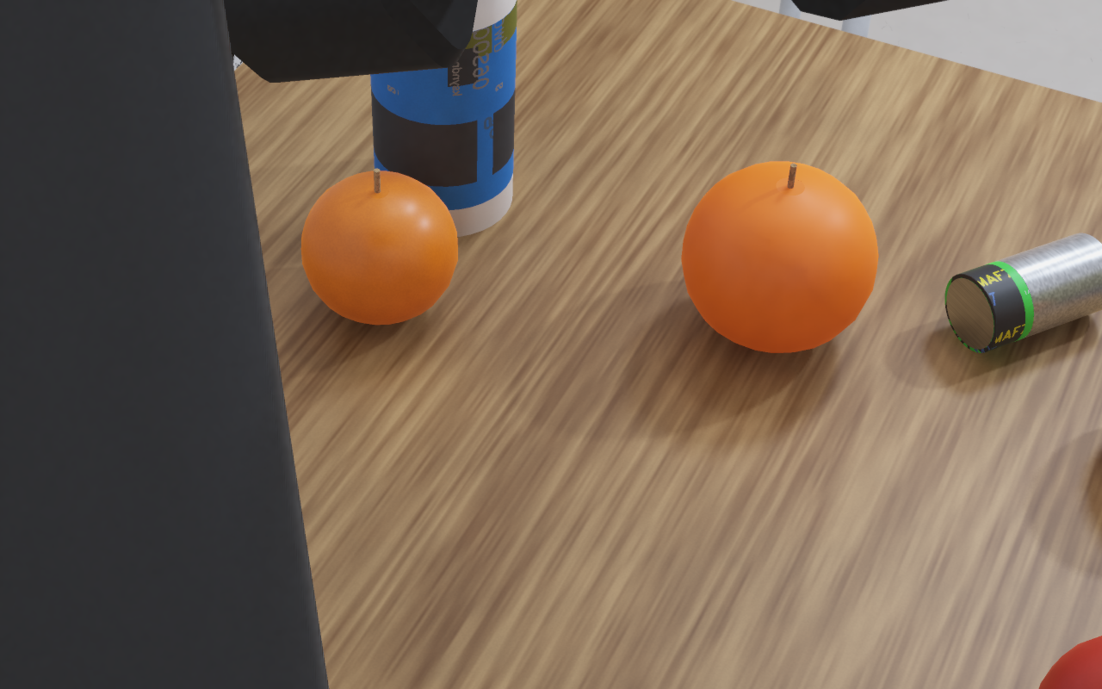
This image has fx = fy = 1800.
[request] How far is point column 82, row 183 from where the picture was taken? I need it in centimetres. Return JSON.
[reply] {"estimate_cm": 24.0}
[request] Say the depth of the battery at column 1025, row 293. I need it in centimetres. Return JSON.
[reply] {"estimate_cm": 70.7}
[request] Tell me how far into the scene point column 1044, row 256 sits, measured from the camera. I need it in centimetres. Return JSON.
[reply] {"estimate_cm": 71.8}
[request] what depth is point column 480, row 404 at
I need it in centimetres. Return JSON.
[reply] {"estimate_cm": 69.3}
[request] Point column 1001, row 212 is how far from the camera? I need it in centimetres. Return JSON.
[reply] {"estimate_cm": 79.1}
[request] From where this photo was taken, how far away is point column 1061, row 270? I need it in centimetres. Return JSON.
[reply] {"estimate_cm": 71.4}
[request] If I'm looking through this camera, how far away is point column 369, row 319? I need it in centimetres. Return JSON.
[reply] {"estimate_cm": 70.3}
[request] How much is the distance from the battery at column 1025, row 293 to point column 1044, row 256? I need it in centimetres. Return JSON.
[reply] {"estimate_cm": 2.2}
